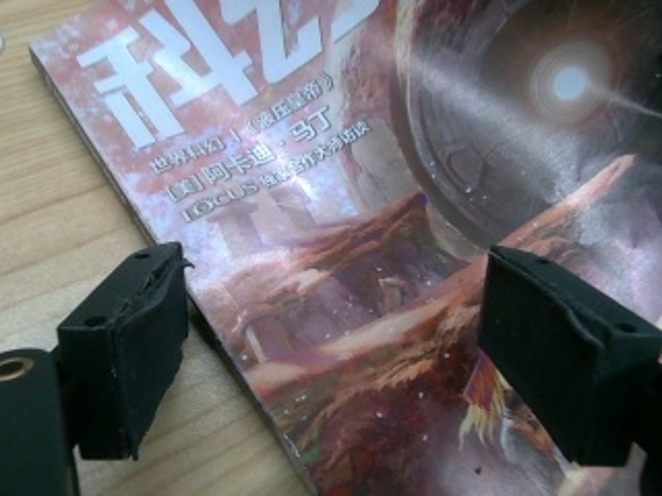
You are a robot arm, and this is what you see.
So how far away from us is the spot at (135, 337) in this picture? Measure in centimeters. 6.5 cm
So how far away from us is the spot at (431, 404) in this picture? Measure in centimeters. 8.9 cm
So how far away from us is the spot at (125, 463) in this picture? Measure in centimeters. 8.4 cm
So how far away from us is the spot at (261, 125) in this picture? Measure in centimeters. 11.7 cm
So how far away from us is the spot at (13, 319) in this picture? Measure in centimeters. 9.2 cm
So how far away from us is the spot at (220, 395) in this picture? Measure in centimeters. 9.6 cm
